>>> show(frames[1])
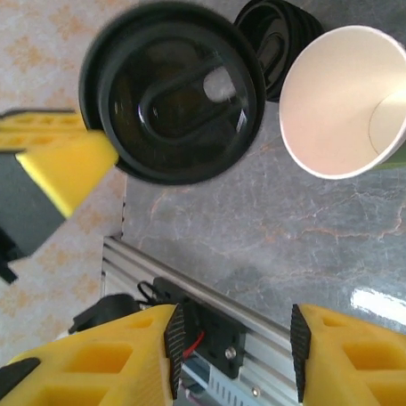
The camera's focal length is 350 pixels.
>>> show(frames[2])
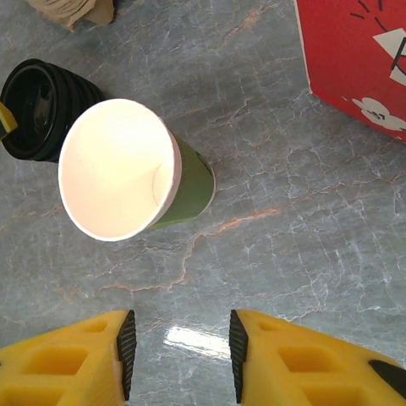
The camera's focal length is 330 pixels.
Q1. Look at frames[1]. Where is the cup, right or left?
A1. Right.

